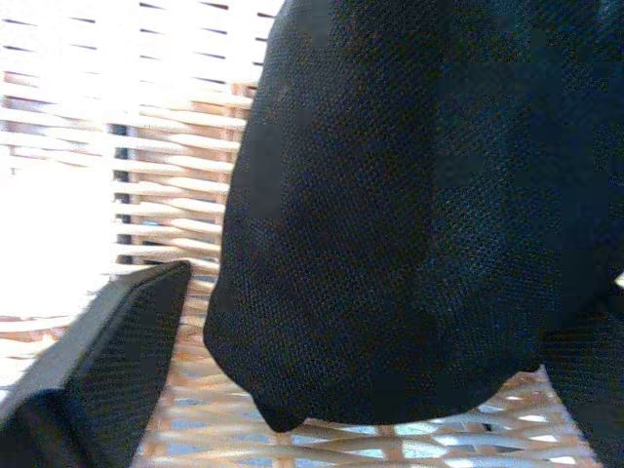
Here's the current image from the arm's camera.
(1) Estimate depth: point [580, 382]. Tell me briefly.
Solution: Maybe 8.2 centimeters.
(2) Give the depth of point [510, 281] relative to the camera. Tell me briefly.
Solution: Maybe 8.1 centimeters.
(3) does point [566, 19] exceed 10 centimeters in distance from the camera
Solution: no
